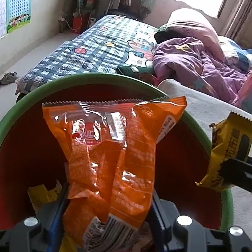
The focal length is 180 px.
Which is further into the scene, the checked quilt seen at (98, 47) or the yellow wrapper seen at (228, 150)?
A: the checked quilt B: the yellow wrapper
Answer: A
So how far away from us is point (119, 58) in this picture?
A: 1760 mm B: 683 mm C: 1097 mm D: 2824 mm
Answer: C
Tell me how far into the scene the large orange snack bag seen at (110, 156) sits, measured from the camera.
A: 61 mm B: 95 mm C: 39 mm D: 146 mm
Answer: B
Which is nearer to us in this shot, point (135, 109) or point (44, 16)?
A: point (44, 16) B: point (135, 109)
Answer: B
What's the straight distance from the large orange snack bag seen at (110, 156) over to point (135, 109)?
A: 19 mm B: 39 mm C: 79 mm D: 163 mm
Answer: B
